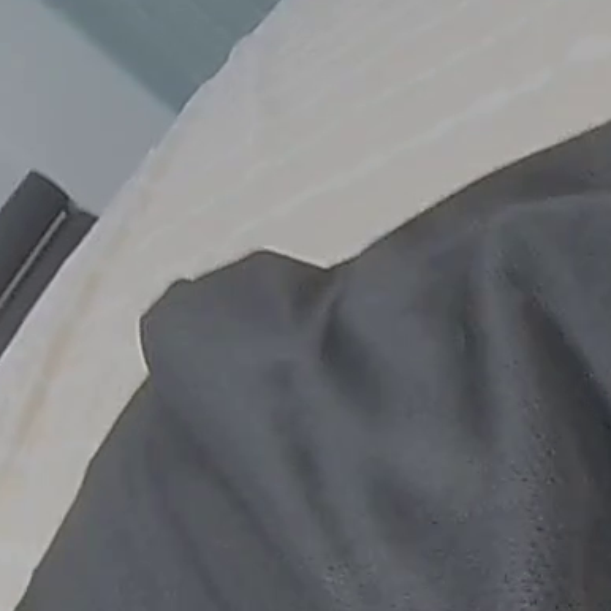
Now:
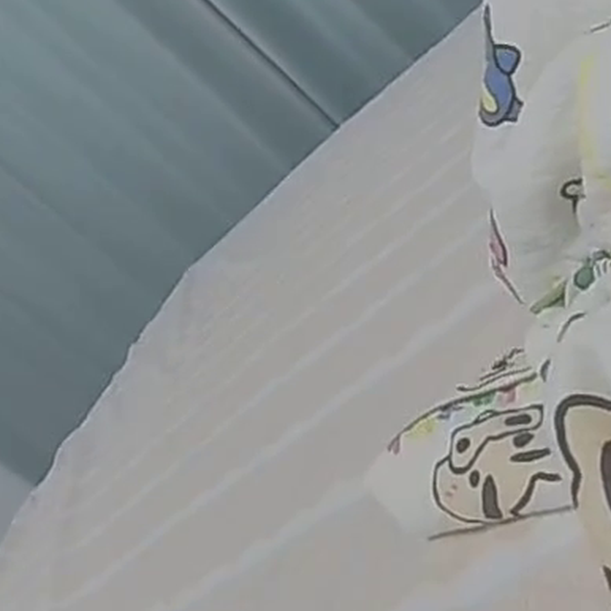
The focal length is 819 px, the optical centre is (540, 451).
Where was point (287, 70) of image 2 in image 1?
out of view
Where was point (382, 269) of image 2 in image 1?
out of view
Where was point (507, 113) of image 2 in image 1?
out of view
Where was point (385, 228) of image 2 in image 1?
out of view
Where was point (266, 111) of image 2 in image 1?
out of view
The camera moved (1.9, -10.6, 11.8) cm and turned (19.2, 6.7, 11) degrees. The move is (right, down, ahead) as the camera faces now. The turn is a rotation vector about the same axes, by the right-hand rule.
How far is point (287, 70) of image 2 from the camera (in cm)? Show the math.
In image 1: out of view, so can't triangulate
Depth by eye: about 148.6 cm
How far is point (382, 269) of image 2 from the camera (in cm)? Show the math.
In image 1: out of view, so can't triangulate
Depth by eye: about 47.2 cm
